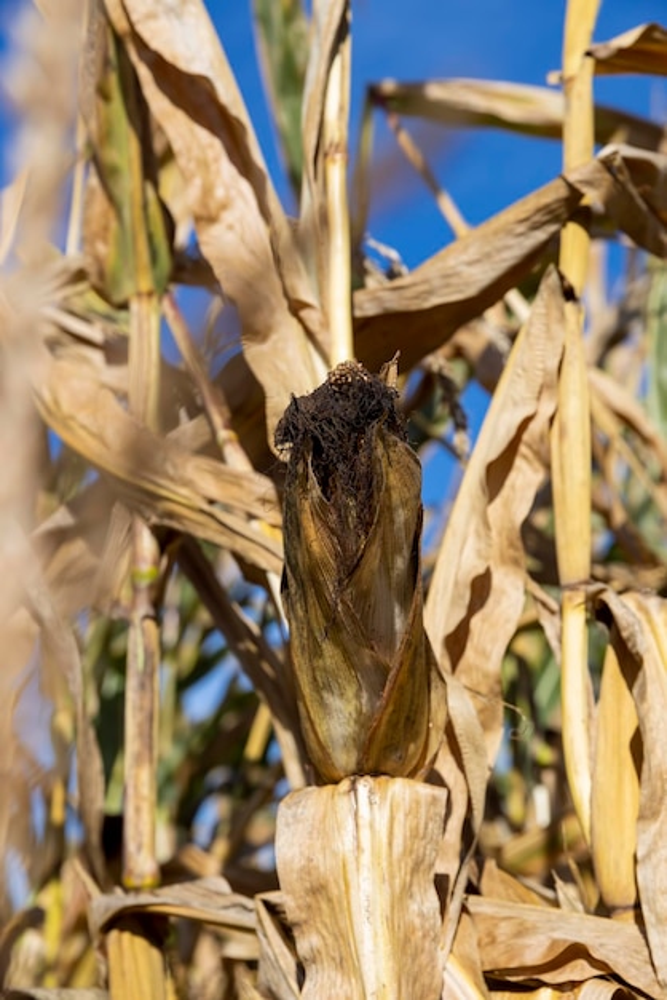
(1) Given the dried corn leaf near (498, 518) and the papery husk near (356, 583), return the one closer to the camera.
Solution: The papery husk
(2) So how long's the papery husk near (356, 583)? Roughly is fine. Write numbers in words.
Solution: Eighteen centimetres
